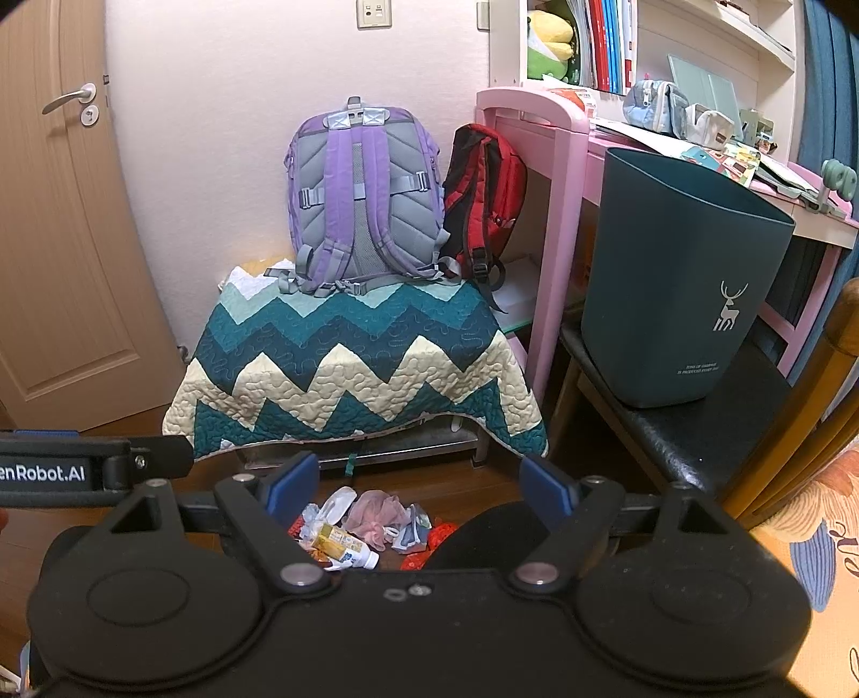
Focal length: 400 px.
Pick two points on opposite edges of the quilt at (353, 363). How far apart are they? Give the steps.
Actual size ≈ 28.7 cm
Edges: (353, 296), (355, 436)
Apparent size = sqrt((355 - 353)^2 + (436 - 296)^2) = 140 px
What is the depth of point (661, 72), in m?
0.78
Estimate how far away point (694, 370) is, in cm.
41.8
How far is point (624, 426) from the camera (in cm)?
48.4
